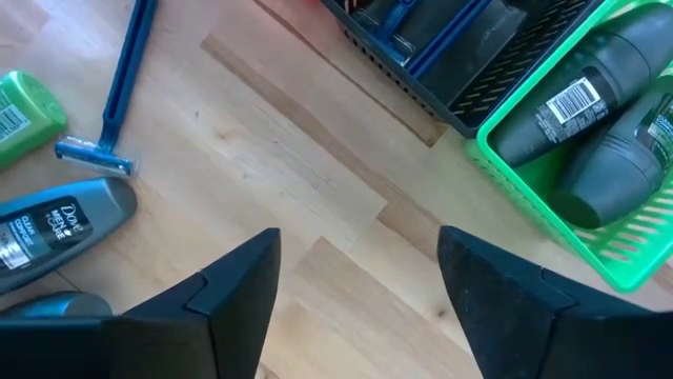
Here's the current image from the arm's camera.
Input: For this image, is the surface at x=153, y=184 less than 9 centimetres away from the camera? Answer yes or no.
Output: No.
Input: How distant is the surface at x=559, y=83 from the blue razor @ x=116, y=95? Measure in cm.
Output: About 25.9 centimetres.
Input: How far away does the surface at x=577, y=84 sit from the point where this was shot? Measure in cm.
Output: About 18.6 centimetres.
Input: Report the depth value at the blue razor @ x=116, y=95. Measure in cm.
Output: About 20.7 centimetres.
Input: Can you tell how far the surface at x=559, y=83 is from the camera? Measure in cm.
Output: About 19.0 centimetres.
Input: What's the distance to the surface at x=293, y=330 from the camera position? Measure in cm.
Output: About 22.0 centimetres.
